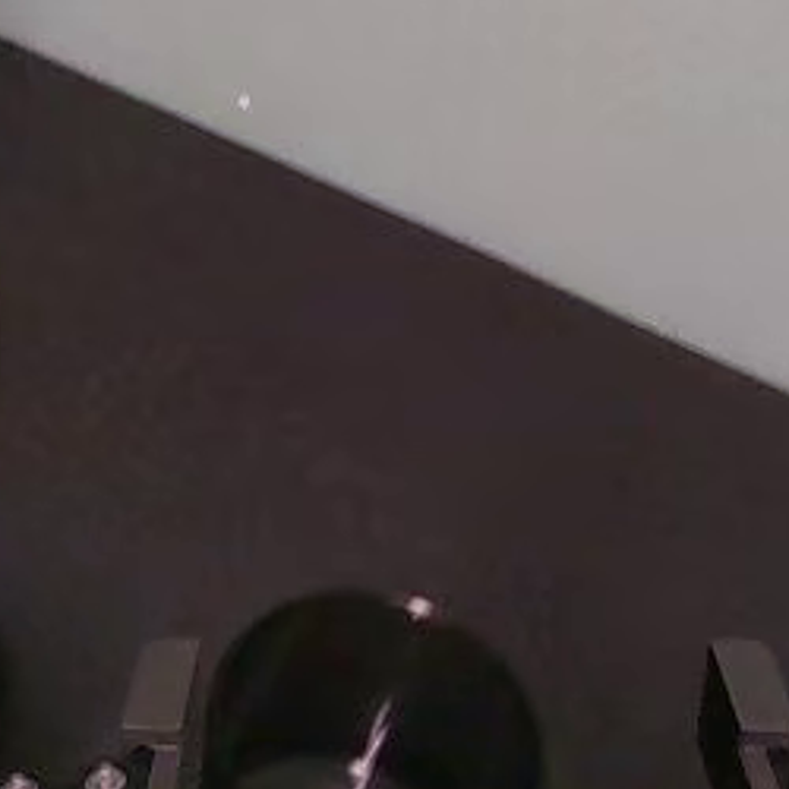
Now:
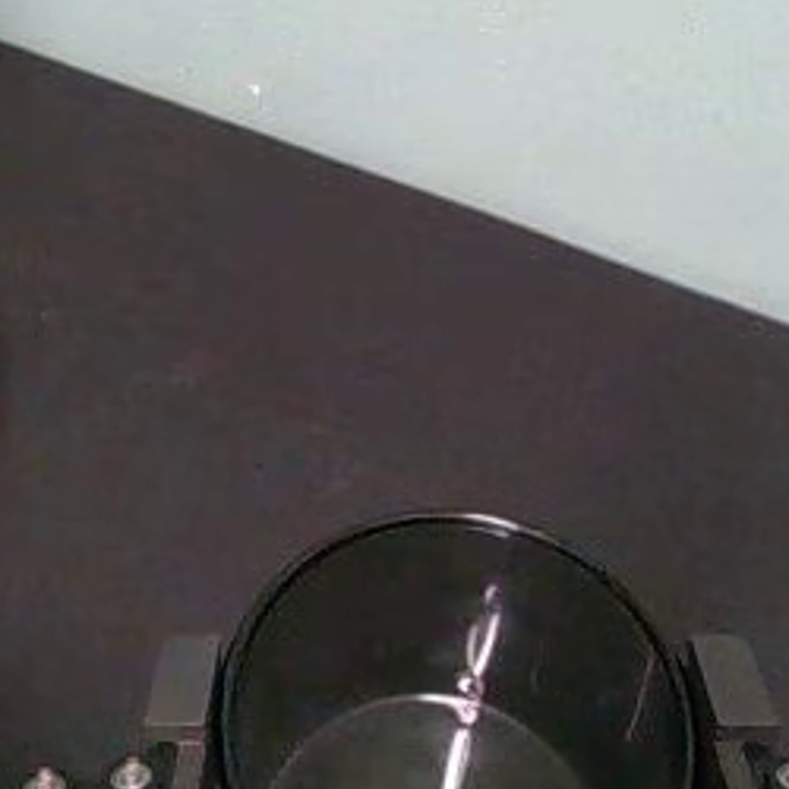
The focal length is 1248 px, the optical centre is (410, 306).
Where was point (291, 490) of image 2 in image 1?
[273, 475]
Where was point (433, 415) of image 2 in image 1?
[409, 419]
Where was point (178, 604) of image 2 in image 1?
[162, 570]
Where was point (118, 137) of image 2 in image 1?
[110, 134]
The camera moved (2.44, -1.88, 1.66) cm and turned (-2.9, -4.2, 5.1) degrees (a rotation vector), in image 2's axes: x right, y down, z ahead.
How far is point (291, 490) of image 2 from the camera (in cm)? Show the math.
In image 1: (273, 475)
Lens distortion: small
Without the rotation = (273, 475) rotated by (2.9, 4.2, -5.1) degrees = (378, 418)
Shift in x = 378 - 291 = 87 px
Pixels from centre = 378 - 410 = -32 px
Depth = (focal length * move right - pixels from centre * move ahead) / shift = (1248 * 2.44 - (-32) * 1.66) / 87 = (3045.12 - (-53.12)) / 87 = 3098.24 / 87 = 35.6 cm
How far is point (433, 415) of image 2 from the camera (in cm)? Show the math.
In image 1: (409, 419)
Lens distortion: small
Without the rotation = (409, 419) rotated by (2.9, 4.2, -5.1) degrees = (508, 351)
Shift in x = 508 - 433 = 75 px
Pixels from centre = 508 - 410 = 98 px
Depth = (focal length * move right - pixels from centre * move ahead) / shift = (1248 * 2.44 - 98 * 1.66) / 75 = (3045.12 - 162.68) / 75 = 2882.44 / 75 = 38.4 cm
